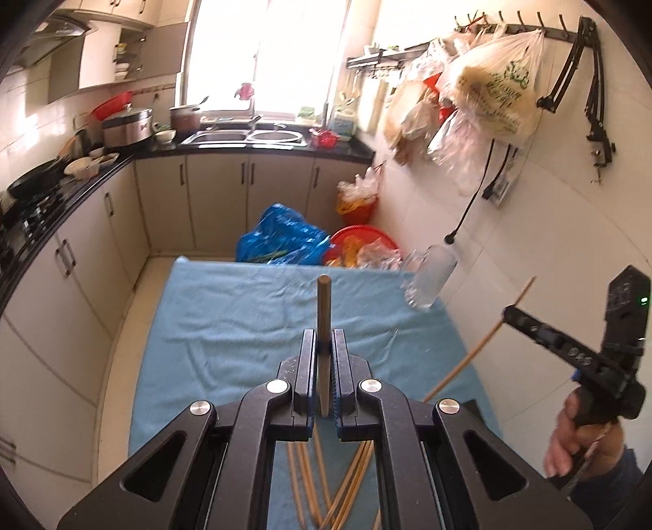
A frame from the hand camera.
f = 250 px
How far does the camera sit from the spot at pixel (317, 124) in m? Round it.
1.63 m.
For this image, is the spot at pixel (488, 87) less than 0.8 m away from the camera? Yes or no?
Yes.
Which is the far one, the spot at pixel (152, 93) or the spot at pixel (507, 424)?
The spot at pixel (152, 93).
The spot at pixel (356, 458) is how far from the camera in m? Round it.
0.31 m.
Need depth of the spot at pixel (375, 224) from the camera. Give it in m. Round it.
1.35 m.
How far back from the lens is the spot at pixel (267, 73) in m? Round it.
1.36 m.
